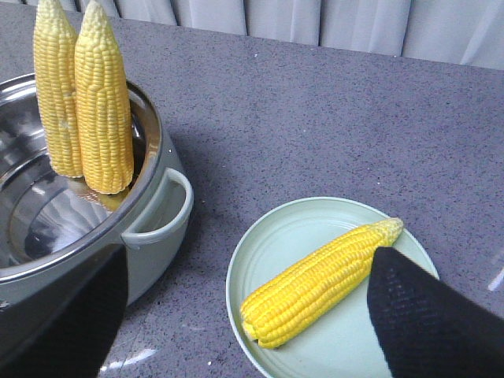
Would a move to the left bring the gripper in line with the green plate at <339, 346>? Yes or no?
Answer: no
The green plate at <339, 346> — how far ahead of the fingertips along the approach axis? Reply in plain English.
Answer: In the pointing direction, the distance still to close between the jaws and the green plate at <339, 346> is 17.1 centimeters.
